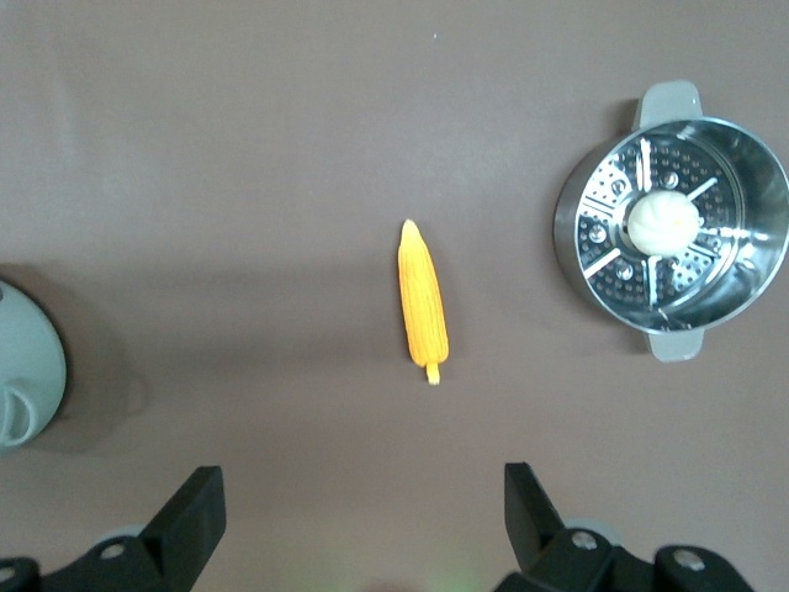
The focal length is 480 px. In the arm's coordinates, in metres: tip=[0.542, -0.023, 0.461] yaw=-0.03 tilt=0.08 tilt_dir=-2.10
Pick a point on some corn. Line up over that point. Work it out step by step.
Corn: pixel (421, 295)
Going straight down, the gripper lands at: (399, 280)
Gap right in the picture ≈ 0.026 m
Gap up in the picture ≈ -0.016 m
Picture right, in the arm's axes = (cos(yaw), sin(yaw)) = (cos(-0.03), sin(-0.03)) = (1.000, -0.030)
Picture up, in the arm's axes = (-sin(yaw), cos(yaw)) = (0.030, 1.000)
Move = gap right × picture right + gap up × picture up = 0.026 × (1.000, -0.030) + (-0.016) × (0.030, 1.000) = (0.026, -0.017) m
New position = tip + move = (0.542, -0.023) + (0.026, -0.017) = (0.568, -0.040) m
Length of the move = √(0.026² + (-0.017)²) = 0.031 m
Lined up before moving (within 0.02 m)? 0.031 ≥ 0.02, so no
